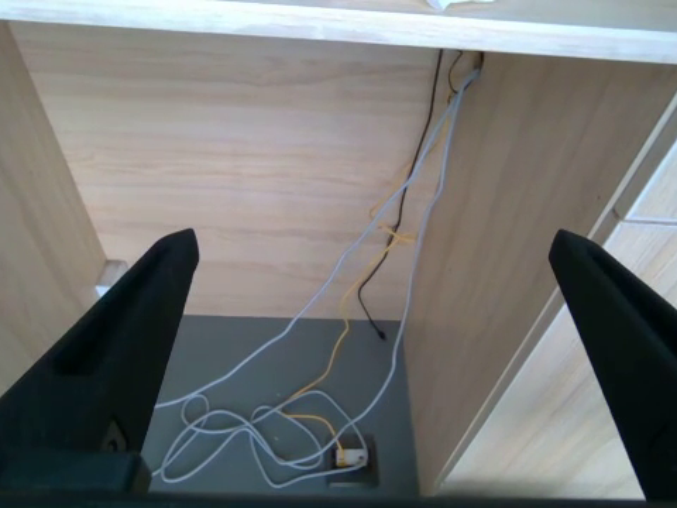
> For this image, is the point at (69, 234) less than 60 cm away from the camera? True or false?
false
> which one is more distant the point at (296, 443) or the point at (195, 318)
The point at (195, 318) is the more distant one.
> checking depth order, the point at (519, 98) or the point at (322, 452) nearer the camera?
The point at (519, 98) is nearer the lens.
> How far away does the point at (44, 227) sit from the point where this was shot? A rough figure will do.
About 84 cm.
> Estimate how far the point at (519, 98) lies from the point at (44, 227) in the physical scene. A rough figure will do.
Around 80 cm, point to point.
> what is distance of the point at (449, 225) to the camera
A rough figure will do.
The point at (449, 225) sits about 84 cm away.
